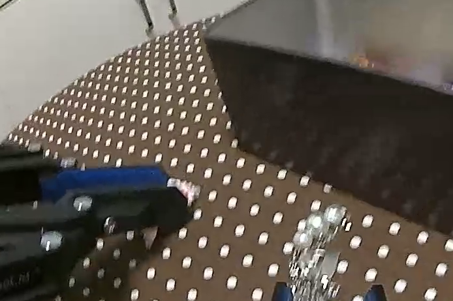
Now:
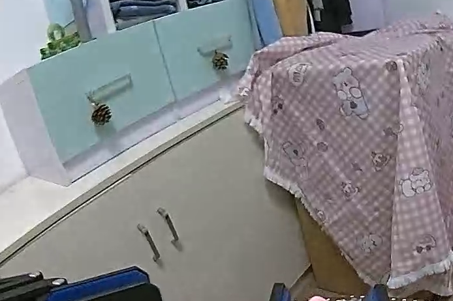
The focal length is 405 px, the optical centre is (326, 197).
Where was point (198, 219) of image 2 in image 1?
out of view
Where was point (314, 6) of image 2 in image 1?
out of view
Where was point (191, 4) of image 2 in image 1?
out of view
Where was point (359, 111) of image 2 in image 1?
out of view
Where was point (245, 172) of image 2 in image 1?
out of view
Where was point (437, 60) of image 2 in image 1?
out of view
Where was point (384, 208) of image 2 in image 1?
hidden
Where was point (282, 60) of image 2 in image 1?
out of view
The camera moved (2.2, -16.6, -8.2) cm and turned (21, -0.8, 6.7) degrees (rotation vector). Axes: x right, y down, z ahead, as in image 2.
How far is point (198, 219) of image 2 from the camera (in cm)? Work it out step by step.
Match in image 1: out of view, so can't triangulate
Depth by eye ≈ 102.0 cm
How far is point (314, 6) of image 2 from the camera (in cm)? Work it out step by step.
Match in image 1: out of view, so can't triangulate
Depth by eye ≈ 133.2 cm
